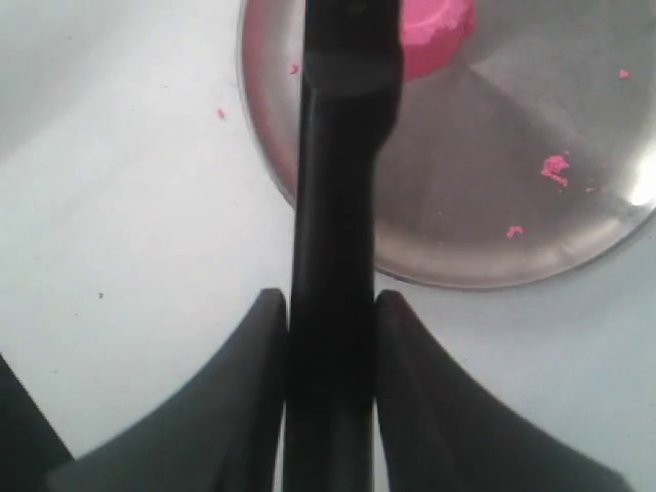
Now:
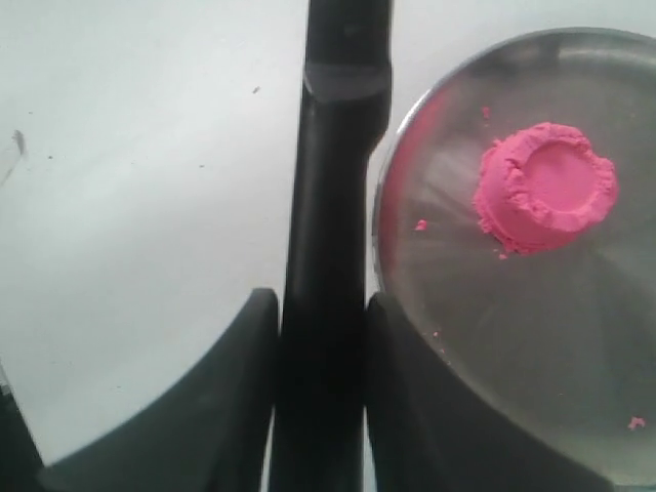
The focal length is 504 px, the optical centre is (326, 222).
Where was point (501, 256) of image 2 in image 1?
hidden
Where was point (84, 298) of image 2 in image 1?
out of view
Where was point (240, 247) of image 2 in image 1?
[118, 123]
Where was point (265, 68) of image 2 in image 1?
out of view
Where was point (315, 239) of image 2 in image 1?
moved
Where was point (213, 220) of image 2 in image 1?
[89, 99]
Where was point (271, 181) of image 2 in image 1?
[141, 54]
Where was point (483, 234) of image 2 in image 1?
hidden
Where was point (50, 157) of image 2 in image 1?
out of view
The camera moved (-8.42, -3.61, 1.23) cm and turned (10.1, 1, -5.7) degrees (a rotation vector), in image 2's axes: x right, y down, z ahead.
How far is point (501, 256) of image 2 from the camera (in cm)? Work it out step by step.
In image 1: hidden, so can't triangulate
Depth by eye ~ 32.1 cm
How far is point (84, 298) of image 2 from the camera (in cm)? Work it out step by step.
In image 1: out of view, so can't triangulate
Depth by eye ~ 33.2 cm
